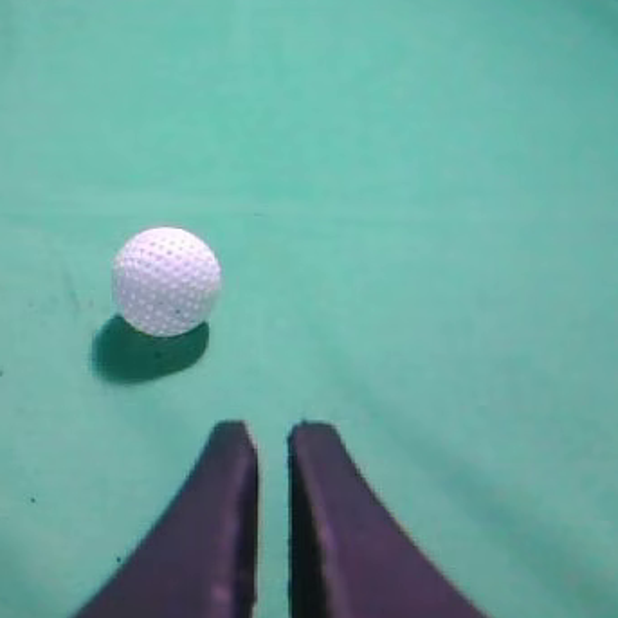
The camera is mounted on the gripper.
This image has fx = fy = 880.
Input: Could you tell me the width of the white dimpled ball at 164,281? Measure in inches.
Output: 1.6 in, roughly.
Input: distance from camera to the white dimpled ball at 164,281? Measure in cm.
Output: 31.2 cm or so.
